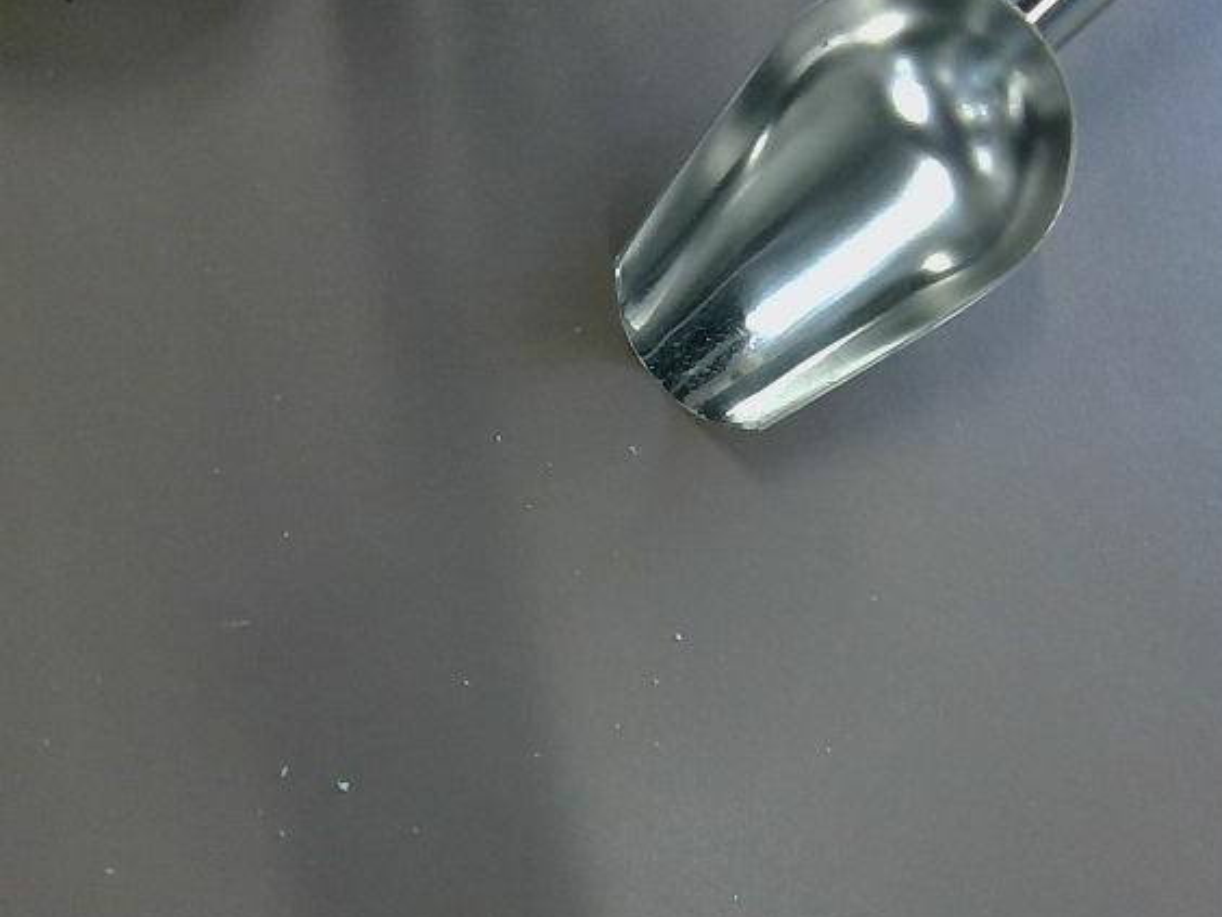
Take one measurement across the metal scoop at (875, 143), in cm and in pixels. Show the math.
Real size ≈ 9.6 cm
Edge pixels: (773, 50), (1013, 270)
Size in pixels = √((1013 − 773)² + (270 − 50)²) = 326 px
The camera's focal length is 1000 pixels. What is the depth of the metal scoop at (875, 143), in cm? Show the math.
Depth = focal length × real size ÷ size in pixels = 1000 × 9.6 ÷ 326 = 29.4 cm
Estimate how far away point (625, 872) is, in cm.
32.6
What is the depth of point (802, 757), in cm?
32.8
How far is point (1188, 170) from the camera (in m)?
0.33
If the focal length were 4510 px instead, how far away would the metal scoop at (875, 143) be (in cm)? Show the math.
Depth = focal length × real size ÷ size in pixels = 4510 × 9.6 ÷ 326 = 132.8 cm
